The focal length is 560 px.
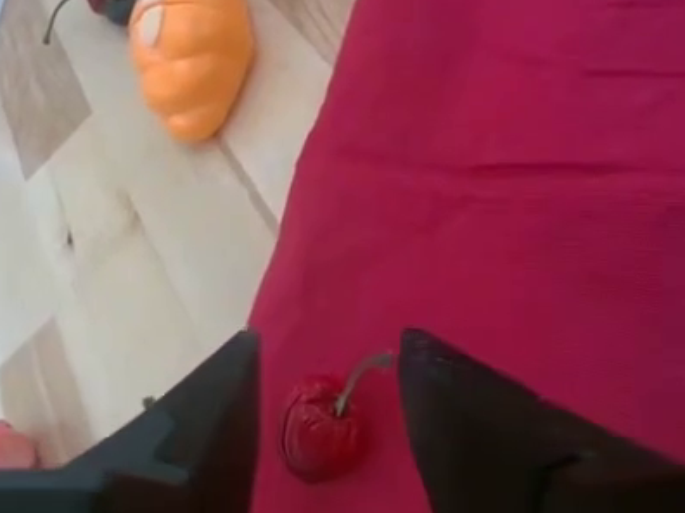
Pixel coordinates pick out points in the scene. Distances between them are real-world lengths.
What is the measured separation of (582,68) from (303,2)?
101 mm

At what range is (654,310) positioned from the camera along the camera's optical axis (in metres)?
0.123

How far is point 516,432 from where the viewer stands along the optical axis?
0.068 metres

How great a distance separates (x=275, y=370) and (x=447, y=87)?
0.092 metres

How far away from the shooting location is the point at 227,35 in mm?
186

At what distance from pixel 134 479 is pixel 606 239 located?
0.391 feet

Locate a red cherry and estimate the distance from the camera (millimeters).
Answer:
(317, 429), 138 millimeters

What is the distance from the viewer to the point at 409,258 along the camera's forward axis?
150 millimetres

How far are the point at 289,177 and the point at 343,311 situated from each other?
0.051m

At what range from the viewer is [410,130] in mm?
161

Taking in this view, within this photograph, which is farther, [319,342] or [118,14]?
[118,14]

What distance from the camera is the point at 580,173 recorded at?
5.46 inches

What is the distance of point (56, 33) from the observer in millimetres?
269

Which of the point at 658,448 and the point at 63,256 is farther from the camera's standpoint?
the point at 63,256

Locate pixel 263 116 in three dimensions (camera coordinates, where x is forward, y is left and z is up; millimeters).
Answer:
(192, 27, 48)

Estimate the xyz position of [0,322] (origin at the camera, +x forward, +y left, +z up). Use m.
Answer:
(0.221, 0.143, -0.028)

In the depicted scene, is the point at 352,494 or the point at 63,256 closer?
the point at 352,494

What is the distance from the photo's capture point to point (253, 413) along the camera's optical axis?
0.089 meters
